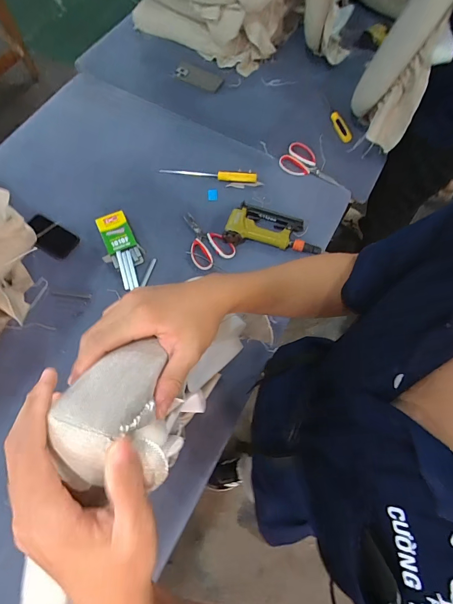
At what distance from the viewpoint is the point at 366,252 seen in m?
0.432

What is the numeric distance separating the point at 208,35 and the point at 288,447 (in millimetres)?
1233

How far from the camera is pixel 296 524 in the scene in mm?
494

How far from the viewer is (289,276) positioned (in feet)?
1.363

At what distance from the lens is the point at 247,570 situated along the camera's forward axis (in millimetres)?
1318

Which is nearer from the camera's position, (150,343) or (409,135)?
(150,343)

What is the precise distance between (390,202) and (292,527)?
1.084 m

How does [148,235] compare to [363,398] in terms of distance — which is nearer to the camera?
[363,398]

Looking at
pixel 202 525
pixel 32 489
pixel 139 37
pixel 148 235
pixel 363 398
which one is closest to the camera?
pixel 32 489

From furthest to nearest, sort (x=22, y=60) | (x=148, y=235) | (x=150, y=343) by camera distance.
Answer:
(x=22, y=60), (x=148, y=235), (x=150, y=343)

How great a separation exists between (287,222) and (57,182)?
679 mm

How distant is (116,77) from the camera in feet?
3.589

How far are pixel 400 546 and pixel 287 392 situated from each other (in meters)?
0.335

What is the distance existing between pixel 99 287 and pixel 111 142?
0.482 meters

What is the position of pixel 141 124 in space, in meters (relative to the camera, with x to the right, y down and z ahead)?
(-0.259, -0.542, 1.019)

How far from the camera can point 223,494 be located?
1.353m

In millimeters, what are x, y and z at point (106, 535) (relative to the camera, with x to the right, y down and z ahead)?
(-73, 141, 202)

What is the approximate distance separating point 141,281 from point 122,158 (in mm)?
454

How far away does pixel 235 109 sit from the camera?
106.9 cm

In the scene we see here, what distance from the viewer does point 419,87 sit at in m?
0.805

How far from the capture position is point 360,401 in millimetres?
274

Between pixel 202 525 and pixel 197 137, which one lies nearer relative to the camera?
pixel 197 137

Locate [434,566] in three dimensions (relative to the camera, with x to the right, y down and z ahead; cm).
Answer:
(11.8, 15.1, 19.0)
